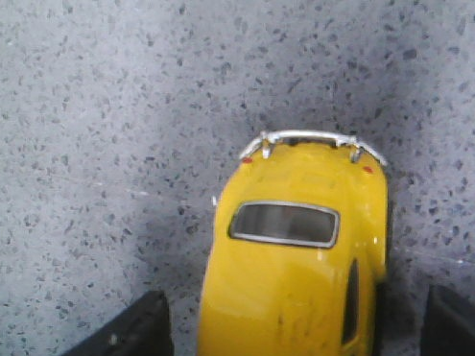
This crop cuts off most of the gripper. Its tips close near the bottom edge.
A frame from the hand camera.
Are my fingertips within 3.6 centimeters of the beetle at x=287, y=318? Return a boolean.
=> true
